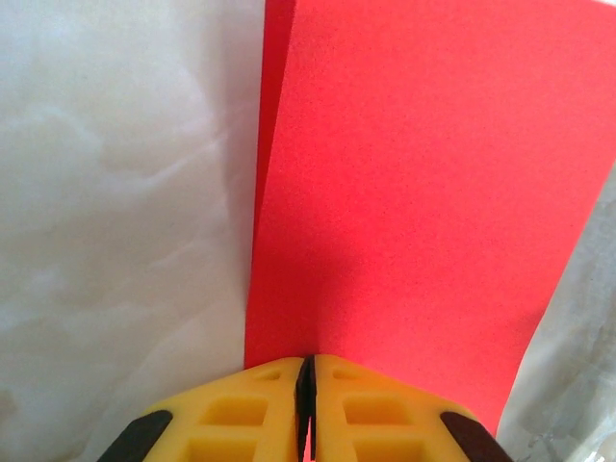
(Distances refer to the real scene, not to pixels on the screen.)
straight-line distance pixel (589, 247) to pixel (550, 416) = 0.08 m
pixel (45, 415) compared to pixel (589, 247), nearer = pixel (45, 415)
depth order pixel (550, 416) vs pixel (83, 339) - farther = pixel (550, 416)
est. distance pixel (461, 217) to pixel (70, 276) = 0.09 m
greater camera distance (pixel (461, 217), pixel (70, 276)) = pixel (461, 217)
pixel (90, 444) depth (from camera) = 0.07 m
